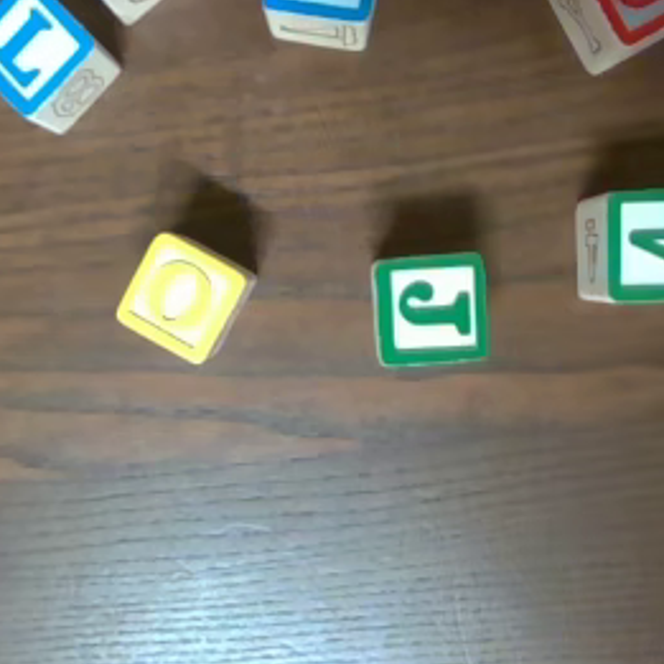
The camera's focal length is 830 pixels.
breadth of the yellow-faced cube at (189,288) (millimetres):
31
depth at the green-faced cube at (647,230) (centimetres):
22.2
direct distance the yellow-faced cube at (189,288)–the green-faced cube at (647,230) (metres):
0.126
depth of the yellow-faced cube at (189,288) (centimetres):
23.9
